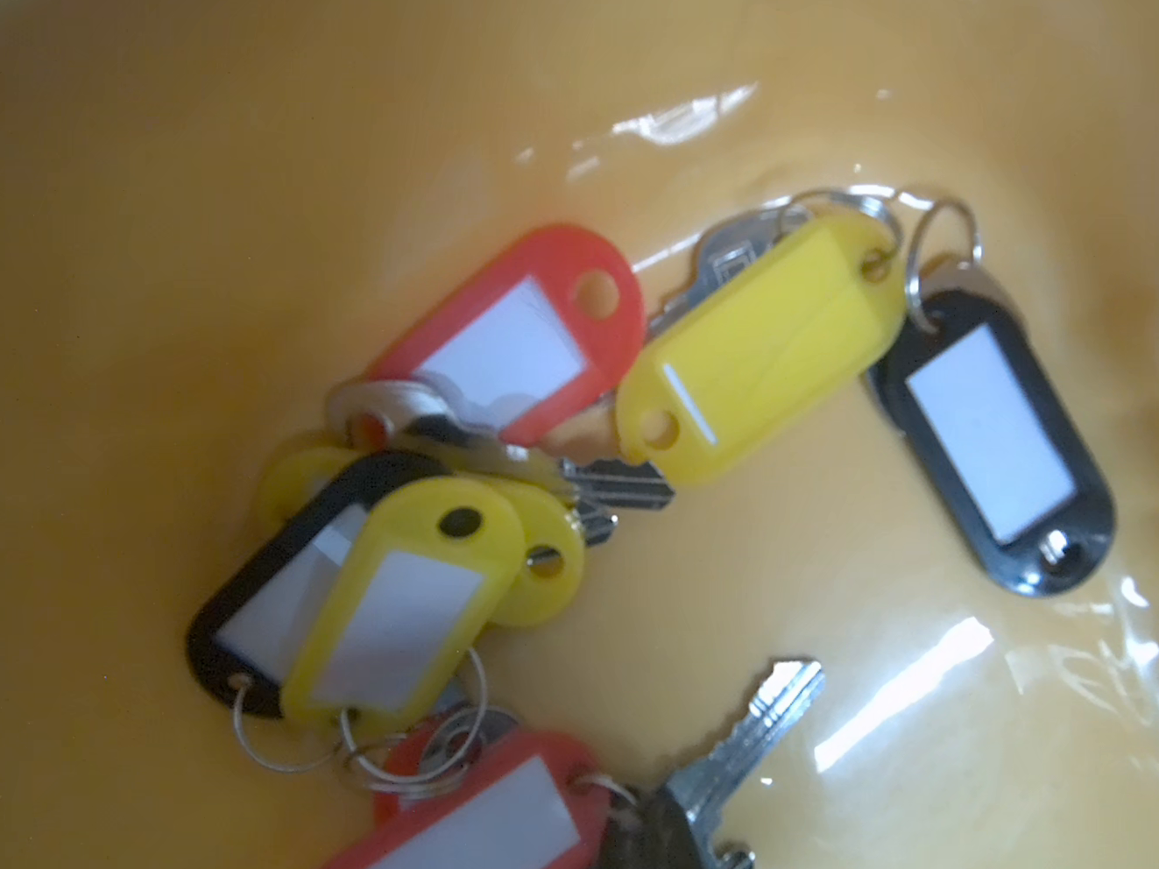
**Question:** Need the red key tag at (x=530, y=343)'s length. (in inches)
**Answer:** 1.3 inches

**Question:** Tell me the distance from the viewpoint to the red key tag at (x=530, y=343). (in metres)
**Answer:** 0.083 metres

